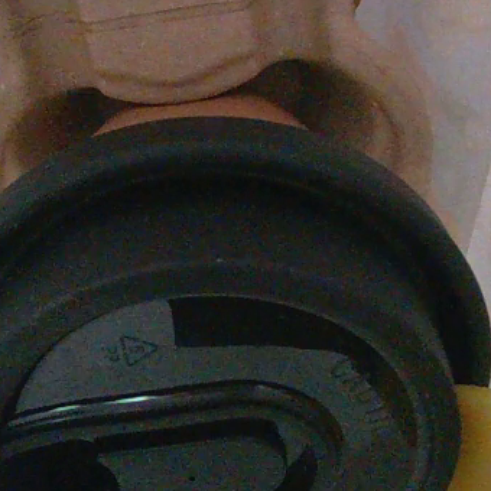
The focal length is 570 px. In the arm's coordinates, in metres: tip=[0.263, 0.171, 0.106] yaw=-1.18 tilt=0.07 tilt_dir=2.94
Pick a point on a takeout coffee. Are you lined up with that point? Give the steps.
Takeout coffee: at (204, 344)
Where the gripper would land: (211, 413)
Error right in the image ~ -0.001 m
Error up in the image ~ 0.023 m
Image right, in the arm's axes = (cos(yaw), sin(yaw)) = (cos(-1.18), sin(-1.18)) = (0.381, -0.925)
Image up, in the arm's axes = (-sin(yaw), cos(yaw)) = (0.925, 0.381)
Move = error right * image right + error up * image up = -0.001 * (0.381, -0.925) + 0.023 * (0.925, 0.381) = (0.021, 0.010) m
Goal = tip + move = (0.263, 0.171) + (0.021, 0.010) = (0.284, 0.181) m
Length of the move = sqrt(0.021**2 + 0.010**2) = 0.023 m
Lined up (within 0.02 m)? 0.023 >= 0.02, so no
